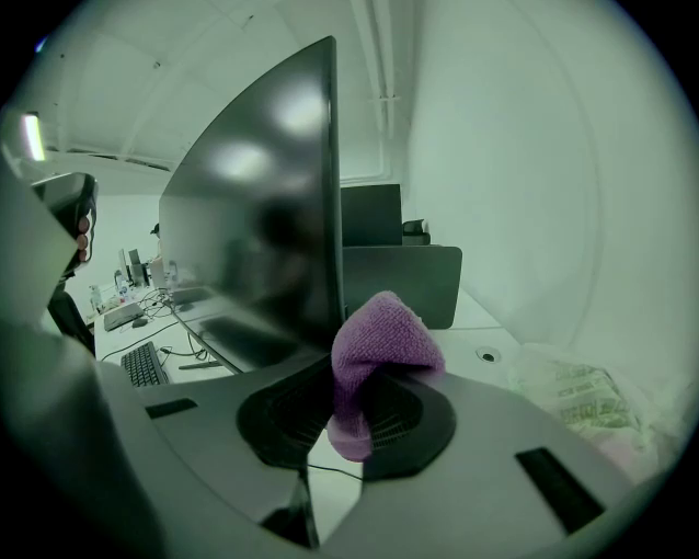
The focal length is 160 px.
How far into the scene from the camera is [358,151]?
2778 millimetres

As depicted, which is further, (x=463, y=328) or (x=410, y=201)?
(x=410, y=201)

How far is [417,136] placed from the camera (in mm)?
1666

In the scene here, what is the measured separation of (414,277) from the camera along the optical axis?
43.4cm

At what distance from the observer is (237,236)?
124 mm

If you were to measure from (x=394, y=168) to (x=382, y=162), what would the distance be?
0.426m

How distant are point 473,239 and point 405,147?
294.6 centimetres

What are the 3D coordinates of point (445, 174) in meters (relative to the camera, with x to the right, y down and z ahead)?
(0.753, -0.814, 1.049)

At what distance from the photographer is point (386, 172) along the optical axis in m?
2.551

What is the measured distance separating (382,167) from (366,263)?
282.1cm

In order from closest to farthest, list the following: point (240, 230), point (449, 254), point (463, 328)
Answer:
point (240, 230) < point (449, 254) < point (463, 328)

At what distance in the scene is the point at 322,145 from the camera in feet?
0.297

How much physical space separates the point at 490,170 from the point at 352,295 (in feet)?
2.645

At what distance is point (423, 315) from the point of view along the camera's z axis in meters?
0.461

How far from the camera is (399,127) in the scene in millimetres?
2248

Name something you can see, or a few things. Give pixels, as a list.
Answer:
- purple cloth (377, 344)

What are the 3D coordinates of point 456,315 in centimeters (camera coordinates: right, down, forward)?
(40.5, 13.8, 55.9)

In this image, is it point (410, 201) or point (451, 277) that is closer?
point (451, 277)
